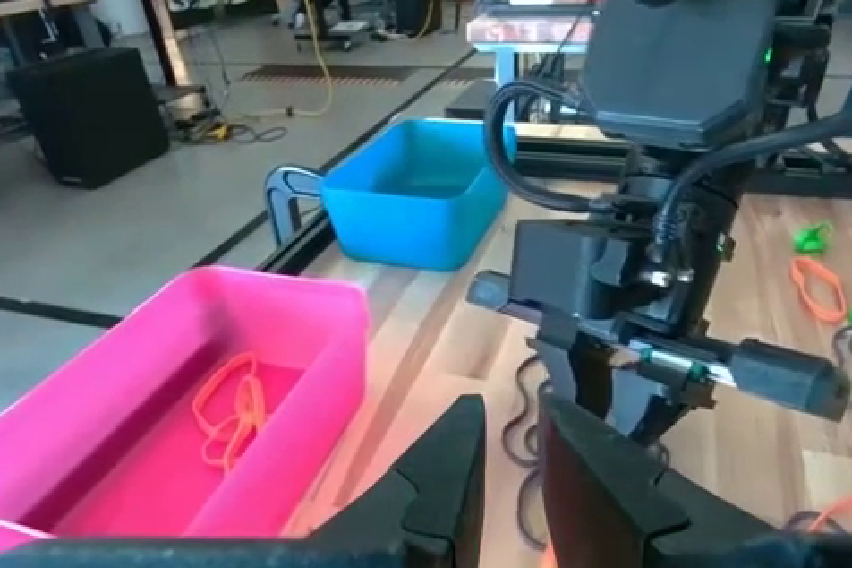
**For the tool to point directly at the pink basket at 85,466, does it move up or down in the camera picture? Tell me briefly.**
Down, in the image.

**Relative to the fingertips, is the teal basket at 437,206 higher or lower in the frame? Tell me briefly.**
In the frame, the teal basket at 437,206 appears higher than the fingertips.

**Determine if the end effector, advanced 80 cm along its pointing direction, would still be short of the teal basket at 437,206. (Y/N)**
N

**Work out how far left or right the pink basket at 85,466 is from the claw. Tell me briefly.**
20.9 cm to the left.

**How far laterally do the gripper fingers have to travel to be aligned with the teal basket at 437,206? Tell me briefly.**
I'd say 3.1 cm to the left.

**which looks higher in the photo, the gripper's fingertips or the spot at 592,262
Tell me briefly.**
In the photo, the spot at 592,262 appears higher than the gripper's fingertips.

